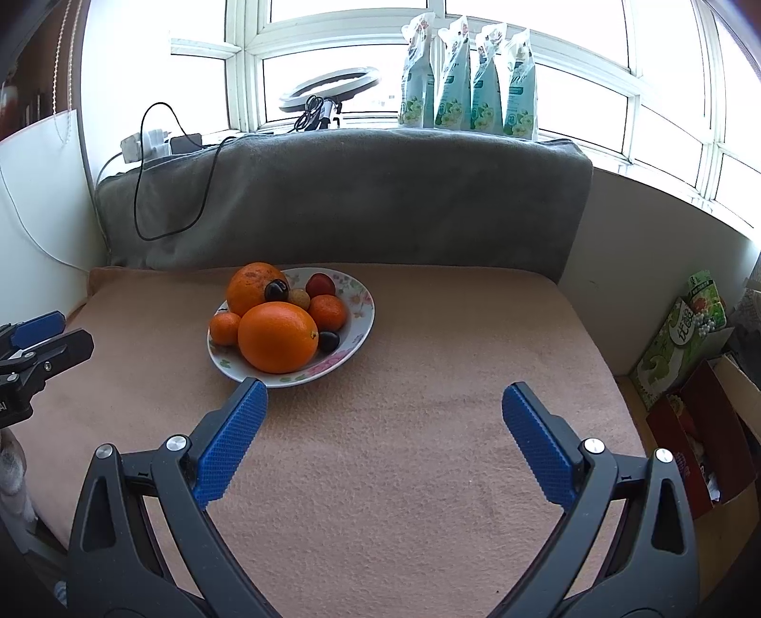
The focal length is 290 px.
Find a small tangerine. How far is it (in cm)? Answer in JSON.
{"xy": [224, 327], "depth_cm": 24.6}
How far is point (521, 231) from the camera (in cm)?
34.5
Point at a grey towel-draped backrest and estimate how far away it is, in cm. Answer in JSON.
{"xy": [343, 200], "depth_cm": 33.3}
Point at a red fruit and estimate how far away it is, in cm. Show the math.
Position in the image: (319, 284)
Endpoints: (305, 286), (334, 283)
Size in pixels = √((334 − 305)² + (286 − 283)²) = 29 px
Physical size ≈ 3.3 cm
Depth = focal length × physical size ÷ size in pixels = 290 × 3.3 ÷ 29 = 33.0 cm
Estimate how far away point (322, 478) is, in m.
0.180
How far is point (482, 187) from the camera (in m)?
0.315
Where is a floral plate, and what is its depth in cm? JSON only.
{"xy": [361, 309], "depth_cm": 30.2}
